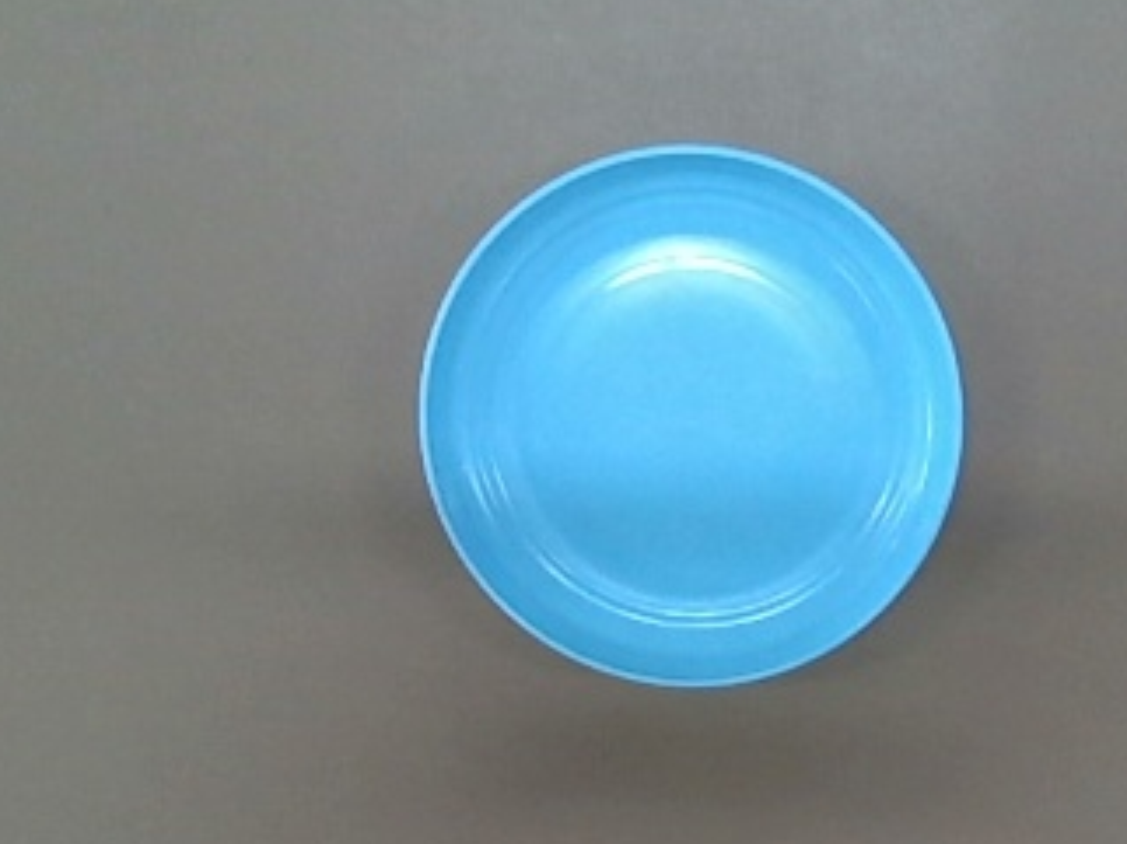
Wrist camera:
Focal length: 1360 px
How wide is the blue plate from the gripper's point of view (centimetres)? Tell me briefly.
Maybe 19.5 centimeters.
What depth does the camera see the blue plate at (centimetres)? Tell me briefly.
50.5 centimeters or so.
